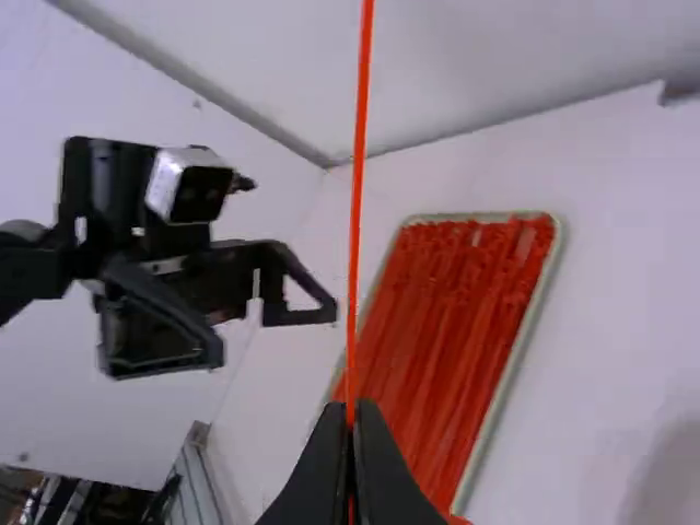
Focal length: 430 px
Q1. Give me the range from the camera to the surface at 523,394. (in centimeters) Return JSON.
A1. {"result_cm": 35.8}

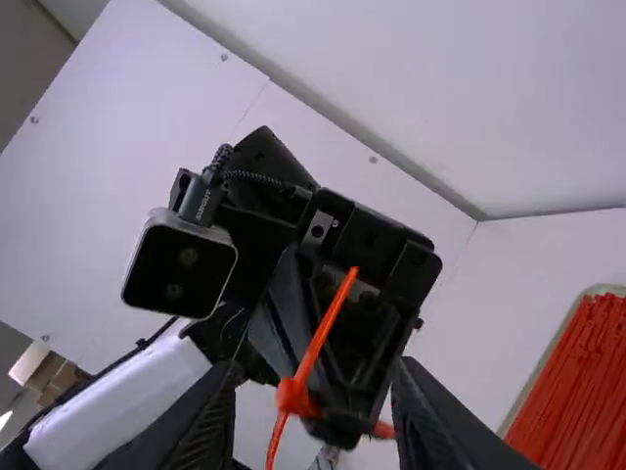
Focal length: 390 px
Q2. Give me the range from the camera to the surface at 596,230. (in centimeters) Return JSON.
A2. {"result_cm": 57.6}

